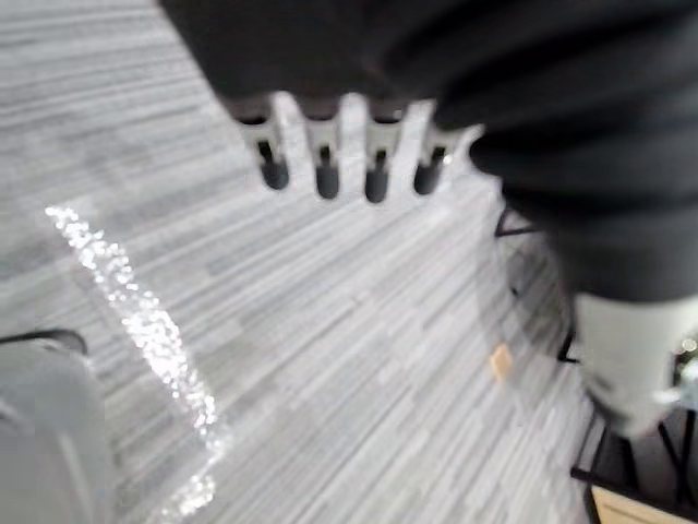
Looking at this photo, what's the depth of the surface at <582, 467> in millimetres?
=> 1521 mm.
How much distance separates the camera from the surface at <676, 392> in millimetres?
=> Its depth is about 148 mm.
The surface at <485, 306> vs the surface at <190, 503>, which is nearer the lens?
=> The surface at <190, 503> is closest.
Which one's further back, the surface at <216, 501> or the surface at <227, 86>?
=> That would be the surface at <216, 501>.
